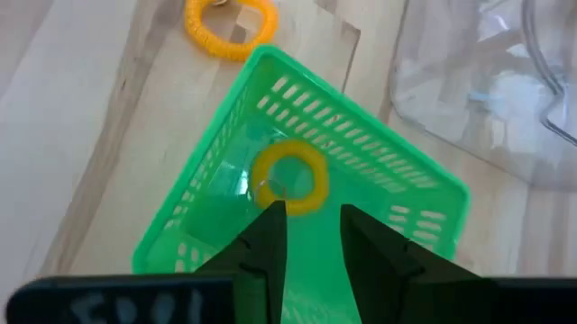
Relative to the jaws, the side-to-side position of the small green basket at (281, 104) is 0.6in left.
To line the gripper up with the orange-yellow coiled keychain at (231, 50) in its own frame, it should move 1.8in left and 2.4in up.
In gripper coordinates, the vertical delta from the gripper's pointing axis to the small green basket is 1.2in up.
